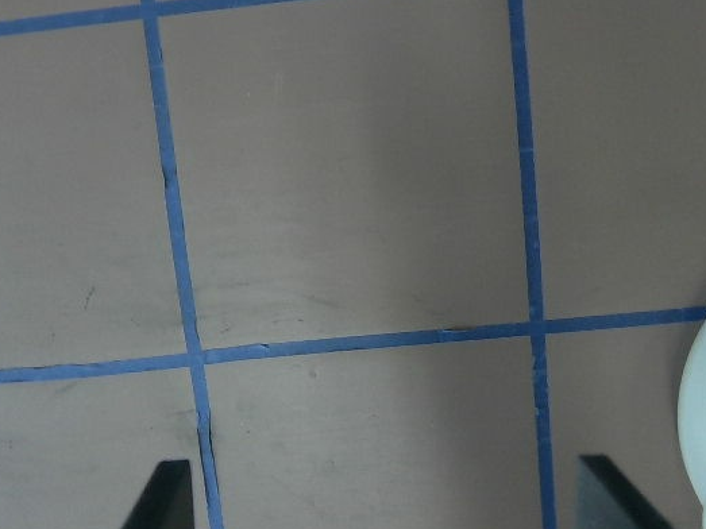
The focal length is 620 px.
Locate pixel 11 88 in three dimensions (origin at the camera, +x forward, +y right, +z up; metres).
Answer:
(0.413, -0.233, 0.120)

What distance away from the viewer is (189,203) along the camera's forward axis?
424mm

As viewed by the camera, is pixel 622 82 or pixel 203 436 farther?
pixel 203 436

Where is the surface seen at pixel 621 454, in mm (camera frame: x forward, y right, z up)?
(449, 188, -133)

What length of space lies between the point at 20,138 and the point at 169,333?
169 mm

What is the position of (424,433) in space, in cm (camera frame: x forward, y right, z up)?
(44.9, 5.1, -12.0)

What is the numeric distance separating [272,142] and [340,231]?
0.250 feet

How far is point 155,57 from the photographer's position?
409 mm

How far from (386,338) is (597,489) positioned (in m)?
0.305

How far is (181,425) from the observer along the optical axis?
1.476 feet

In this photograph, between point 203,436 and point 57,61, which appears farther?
point 203,436

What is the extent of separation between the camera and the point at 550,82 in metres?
0.411

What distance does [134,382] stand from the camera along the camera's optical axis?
1.460 feet

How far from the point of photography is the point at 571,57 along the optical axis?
40.8 centimetres

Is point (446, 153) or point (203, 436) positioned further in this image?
point (203, 436)

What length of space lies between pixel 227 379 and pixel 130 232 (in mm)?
124

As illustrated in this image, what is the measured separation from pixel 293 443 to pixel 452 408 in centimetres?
11.6

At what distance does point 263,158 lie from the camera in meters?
0.419

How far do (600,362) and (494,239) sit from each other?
11.3 centimetres

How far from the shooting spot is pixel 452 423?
1.468 ft

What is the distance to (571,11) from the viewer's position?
0.403 meters
